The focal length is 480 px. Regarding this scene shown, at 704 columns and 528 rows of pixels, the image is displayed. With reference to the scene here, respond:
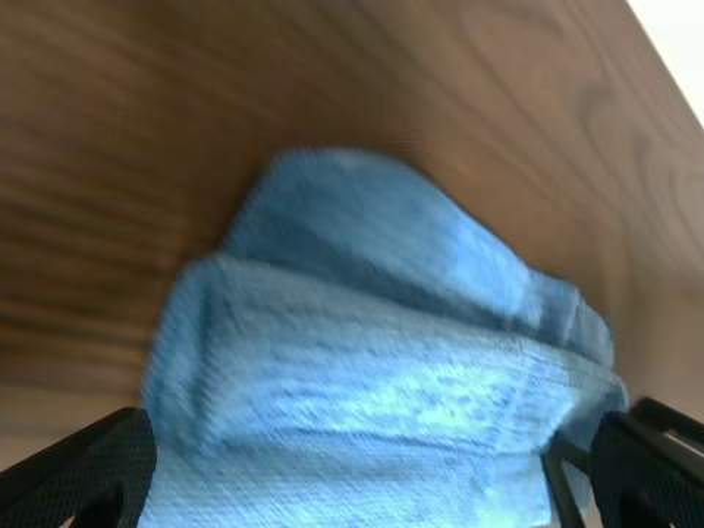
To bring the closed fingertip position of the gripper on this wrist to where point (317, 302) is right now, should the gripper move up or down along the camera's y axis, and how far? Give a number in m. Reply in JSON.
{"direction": "up", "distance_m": 0.022}

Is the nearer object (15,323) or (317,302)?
(15,323)

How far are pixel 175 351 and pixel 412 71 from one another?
141 millimetres

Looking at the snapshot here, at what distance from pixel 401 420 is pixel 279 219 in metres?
0.089

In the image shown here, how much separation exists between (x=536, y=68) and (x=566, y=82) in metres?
0.035

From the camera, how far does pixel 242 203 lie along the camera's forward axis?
15.1 cm

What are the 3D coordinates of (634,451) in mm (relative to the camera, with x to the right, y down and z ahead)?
(47, 31, 77)

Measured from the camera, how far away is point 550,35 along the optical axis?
0.846 ft

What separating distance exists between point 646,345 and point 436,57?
33.2cm

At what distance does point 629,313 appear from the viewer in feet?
1.210

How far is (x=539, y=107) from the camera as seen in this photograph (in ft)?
0.842

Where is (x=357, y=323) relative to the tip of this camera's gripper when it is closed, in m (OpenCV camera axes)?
(0.000, -0.014, 0.062)

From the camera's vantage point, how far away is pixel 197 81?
13.9 centimetres

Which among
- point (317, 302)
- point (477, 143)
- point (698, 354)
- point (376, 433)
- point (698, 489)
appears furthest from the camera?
point (698, 354)

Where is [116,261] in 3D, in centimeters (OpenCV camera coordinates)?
(-6.3, -0.1, 13.0)

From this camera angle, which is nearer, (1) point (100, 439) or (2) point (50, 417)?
(1) point (100, 439)

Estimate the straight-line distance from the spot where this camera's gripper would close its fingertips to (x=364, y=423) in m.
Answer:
0.080

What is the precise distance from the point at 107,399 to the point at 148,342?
0.059ft

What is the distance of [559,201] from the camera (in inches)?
11.03

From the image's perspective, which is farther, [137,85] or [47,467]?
[137,85]

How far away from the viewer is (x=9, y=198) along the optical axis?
0.114m

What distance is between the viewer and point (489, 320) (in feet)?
0.748

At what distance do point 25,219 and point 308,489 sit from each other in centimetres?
11.4

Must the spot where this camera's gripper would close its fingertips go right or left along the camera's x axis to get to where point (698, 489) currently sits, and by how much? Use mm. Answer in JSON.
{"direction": "right", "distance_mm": 45}

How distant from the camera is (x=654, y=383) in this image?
425 millimetres

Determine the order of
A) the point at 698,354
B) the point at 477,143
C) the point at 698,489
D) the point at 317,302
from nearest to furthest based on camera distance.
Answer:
the point at 698,489 < the point at 317,302 < the point at 477,143 < the point at 698,354

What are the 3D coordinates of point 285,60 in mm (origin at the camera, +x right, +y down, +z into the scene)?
(-22, -67, 157)
